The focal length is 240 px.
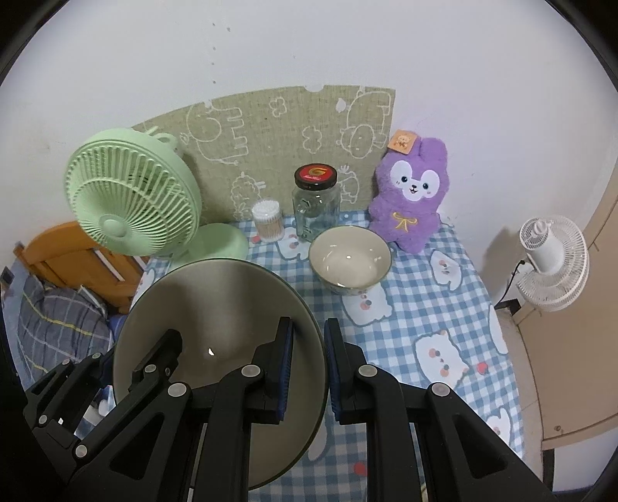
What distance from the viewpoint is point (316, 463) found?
0.740 feet

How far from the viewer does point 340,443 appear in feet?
0.794

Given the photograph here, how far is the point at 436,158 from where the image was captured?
1.122ft

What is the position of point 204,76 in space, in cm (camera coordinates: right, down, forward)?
(-16.8, -30.7, 26.9)

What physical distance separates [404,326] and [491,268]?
0.677 metres

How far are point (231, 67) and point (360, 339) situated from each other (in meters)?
0.473

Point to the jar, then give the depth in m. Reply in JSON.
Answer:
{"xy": [317, 205], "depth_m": 0.384}

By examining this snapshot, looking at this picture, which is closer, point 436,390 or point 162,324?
point 436,390

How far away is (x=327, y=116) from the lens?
1.145 feet

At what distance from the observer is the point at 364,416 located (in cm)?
6.5

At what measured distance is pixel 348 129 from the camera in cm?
36.9

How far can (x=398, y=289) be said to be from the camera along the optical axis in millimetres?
378

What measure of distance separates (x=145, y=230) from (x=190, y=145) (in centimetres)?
22.7

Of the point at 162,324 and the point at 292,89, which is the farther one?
the point at 292,89

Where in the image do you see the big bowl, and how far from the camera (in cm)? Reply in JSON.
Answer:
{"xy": [216, 309], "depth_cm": 14.6}

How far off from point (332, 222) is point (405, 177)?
0.155 meters

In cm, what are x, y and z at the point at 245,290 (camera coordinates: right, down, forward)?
(-3.6, 1.5, 13.6)

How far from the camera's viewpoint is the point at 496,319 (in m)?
0.319

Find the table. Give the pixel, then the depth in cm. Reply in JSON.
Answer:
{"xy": [425, 309], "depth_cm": 35.6}
